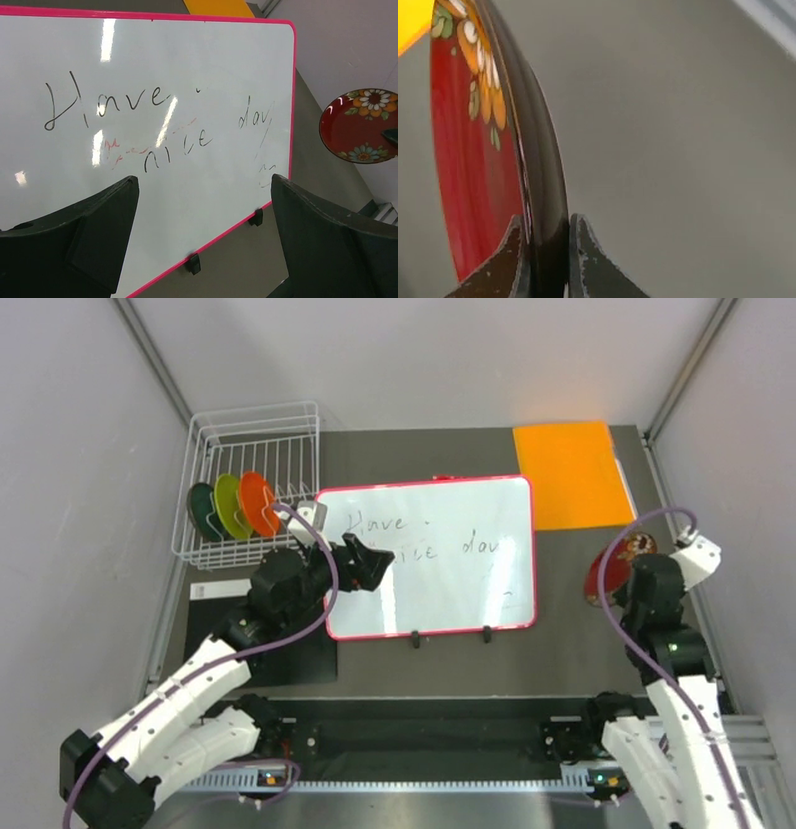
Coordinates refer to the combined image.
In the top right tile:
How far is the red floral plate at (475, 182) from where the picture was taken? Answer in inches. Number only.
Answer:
7.4
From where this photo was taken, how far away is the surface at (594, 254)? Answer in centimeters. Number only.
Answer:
10.5
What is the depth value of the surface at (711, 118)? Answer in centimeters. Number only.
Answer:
32.6
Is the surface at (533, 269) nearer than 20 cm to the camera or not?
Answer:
Yes.
